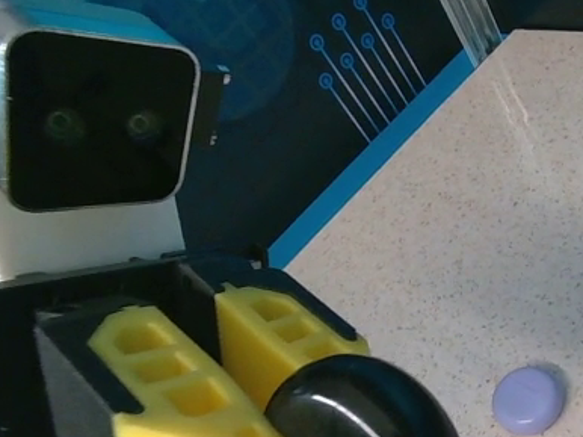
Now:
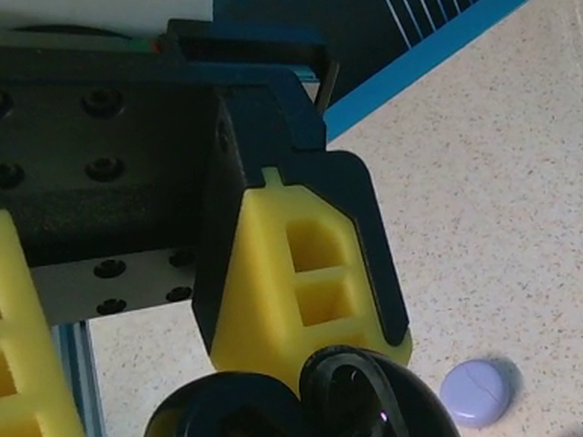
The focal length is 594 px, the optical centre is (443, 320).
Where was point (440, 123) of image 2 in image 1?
[417, 190]
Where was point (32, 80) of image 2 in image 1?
moved
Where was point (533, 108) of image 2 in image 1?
[500, 154]
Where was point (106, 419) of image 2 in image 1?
out of view
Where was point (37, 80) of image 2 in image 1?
moved
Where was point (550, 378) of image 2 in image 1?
out of view
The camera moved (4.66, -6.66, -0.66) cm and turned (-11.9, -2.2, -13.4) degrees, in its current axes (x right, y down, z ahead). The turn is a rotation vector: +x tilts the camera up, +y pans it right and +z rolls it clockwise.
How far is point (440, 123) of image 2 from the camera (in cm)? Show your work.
Match in image 1: (417, 190)
Lens distortion: small
Corrected for the turn = (417, 190) rotated by (11.9, 2.2, 13.4) degrees = (487, 54)
Parallax in y = 54 − 123 = -69 px
Pixels from centre = 54 − 320 = -266 px
Depth = (focal length × move down − pixels from centre × move ahead) / parallax = (594 × (-6.66) − (-266) × (-0.66)) / (-69) = (-3956.04 − 175.56) / (-69) = -4131.6 / (-69) = 59.9 cm
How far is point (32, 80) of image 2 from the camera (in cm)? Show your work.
Match in image 1: it moved, so can't triangulate
Estimated depth ≈ 9.0 cm
